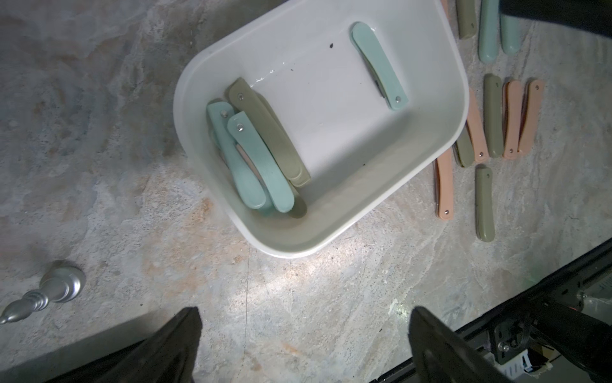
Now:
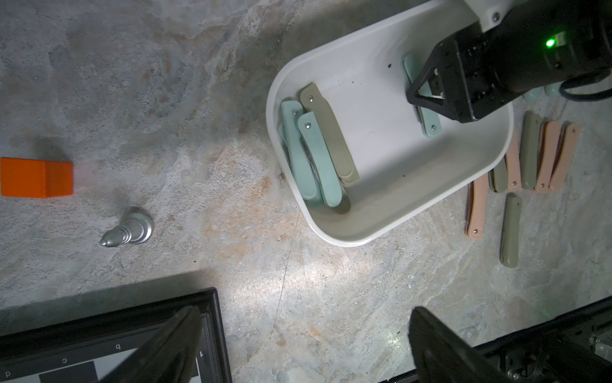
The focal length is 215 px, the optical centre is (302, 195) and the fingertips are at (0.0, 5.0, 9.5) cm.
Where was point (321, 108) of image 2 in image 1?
[253, 106]
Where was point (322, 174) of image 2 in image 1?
[267, 179]
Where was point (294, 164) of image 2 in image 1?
[234, 174]
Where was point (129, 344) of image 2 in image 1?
out of view
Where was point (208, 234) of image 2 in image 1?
[151, 273]
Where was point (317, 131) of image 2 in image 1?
[252, 132]
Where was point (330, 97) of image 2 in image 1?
[266, 91]
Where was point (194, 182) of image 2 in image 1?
[123, 220]
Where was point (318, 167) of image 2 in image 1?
[262, 172]
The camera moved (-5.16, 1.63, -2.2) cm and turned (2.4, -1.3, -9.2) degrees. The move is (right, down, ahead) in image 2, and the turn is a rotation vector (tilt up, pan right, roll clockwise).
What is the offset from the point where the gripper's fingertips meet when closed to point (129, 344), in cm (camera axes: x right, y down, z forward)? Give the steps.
In image 1: out of view, so can't triangulate
Estimated depth: about 18.7 cm
Right of the camera: about -15.0 cm
Down from the camera: about 12.1 cm
From the fingertips = (right, down, depth) - fingertips = (-15.0, 12.1, 18.7) - (0.0, 5.0, 9.5) = (-15.0, 7.1, 9.2) cm
Would the fingertips close on that exact spot? no
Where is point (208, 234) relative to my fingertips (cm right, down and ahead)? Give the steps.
In image 1: (151, 273)
Lens distortion: small
Without the rotation = (151, 273) rotated by (-2.4, 1.3, 9.2) degrees = (145, 257)
Disparity in x = 145 - 208 = -63 px
Pixels from centre = 145 - 302 = -157 px
Depth = (focal length * move right - pixels from centre * move ahead) / disparity = (215 * (-5.16) - (-157) * (-2.2)) / (-63) = (-1109.4 - 345.4) / (-63) = -1454.8 / (-63) = 23.1 cm
Right of the camera: about -10.1 cm
Down from the camera: about 3.9 cm
From the fingertips = (right, down, depth) - fingertips = (-10.1, 3.9, 23.1) - (0.0, 5.0, 9.5) = (-10.1, -1.1, 13.6) cm
Would the fingertips close on that exact spot? no
